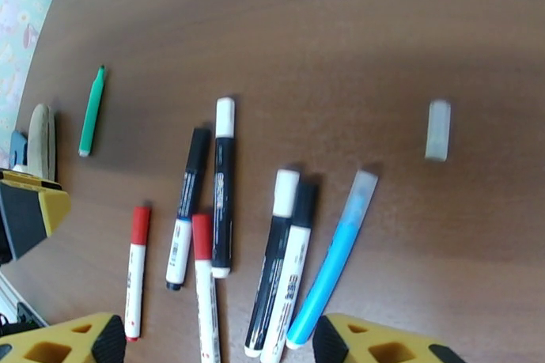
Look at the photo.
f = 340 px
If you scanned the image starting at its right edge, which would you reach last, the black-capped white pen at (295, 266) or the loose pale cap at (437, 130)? The black-capped white pen.
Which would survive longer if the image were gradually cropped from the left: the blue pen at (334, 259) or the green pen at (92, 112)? The blue pen.
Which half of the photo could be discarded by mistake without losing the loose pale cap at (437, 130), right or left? Left.
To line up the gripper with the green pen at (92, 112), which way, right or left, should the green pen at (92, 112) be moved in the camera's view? Right.
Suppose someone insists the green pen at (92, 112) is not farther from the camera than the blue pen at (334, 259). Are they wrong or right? Wrong.
